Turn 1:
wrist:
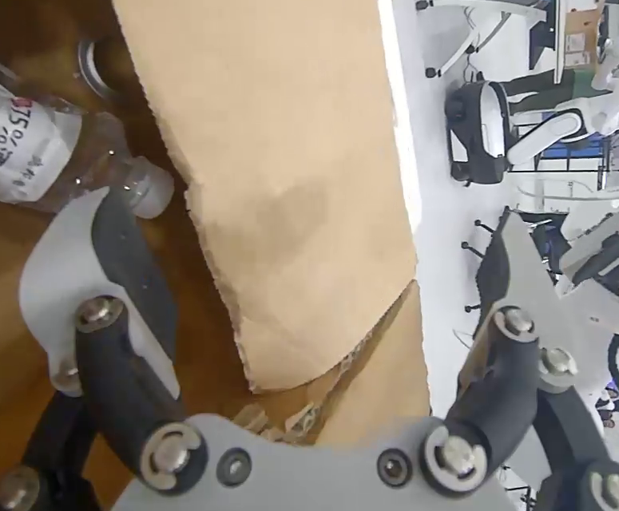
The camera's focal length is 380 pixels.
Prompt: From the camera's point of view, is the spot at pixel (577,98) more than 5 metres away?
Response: no

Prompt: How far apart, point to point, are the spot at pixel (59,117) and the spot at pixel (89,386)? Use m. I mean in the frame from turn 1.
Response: 0.126 metres

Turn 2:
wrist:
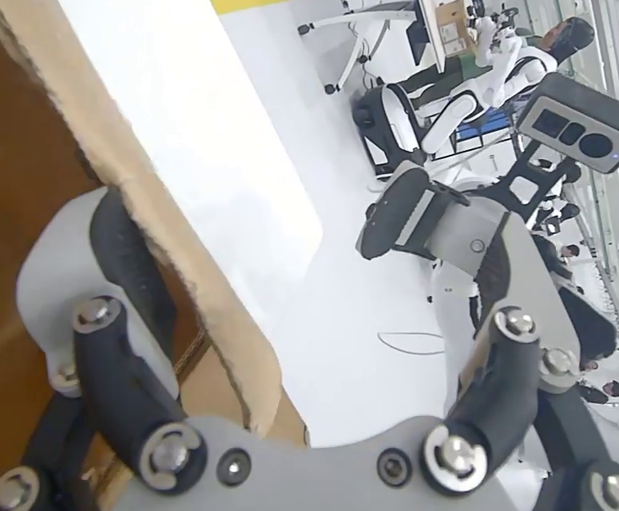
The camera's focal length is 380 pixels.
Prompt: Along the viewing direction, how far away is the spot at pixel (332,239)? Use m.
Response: 2.186 metres

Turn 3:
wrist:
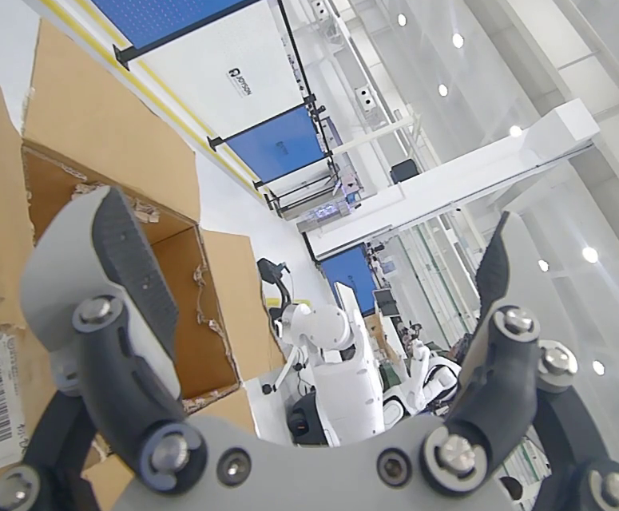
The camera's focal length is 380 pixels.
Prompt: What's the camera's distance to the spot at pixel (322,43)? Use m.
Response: 7.843 metres

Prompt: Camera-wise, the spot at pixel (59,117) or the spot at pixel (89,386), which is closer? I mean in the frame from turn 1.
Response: the spot at pixel (89,386)

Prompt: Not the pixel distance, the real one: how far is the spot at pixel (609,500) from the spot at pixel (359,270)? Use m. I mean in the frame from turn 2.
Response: 2.344 metres

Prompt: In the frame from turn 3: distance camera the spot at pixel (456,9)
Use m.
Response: 6.271 metres

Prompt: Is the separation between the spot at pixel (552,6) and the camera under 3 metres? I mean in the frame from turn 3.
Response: no

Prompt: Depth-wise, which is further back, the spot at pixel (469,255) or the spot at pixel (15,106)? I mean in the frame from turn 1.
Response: the spot at pixel (469,255)

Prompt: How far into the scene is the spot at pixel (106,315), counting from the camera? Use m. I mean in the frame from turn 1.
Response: 0.083 metres

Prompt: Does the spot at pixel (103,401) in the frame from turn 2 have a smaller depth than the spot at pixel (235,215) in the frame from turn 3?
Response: yes

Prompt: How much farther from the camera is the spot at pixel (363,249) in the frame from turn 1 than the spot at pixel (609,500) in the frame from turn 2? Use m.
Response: 0.115 metres

